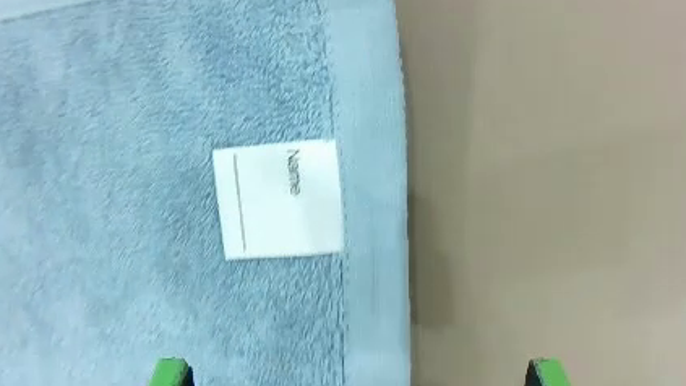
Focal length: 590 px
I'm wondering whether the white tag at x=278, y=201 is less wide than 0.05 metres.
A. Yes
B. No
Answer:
A
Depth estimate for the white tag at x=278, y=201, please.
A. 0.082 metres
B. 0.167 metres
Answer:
B
